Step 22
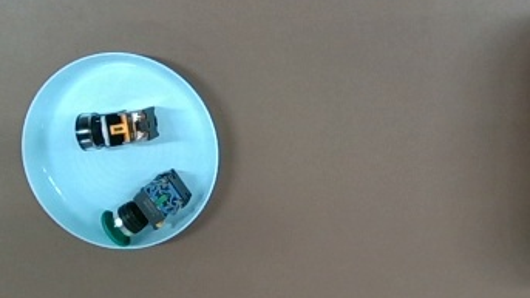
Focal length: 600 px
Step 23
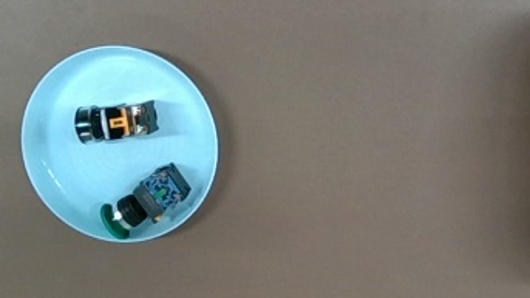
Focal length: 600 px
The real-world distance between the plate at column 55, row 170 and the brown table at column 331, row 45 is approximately twenty-nine centimetres.
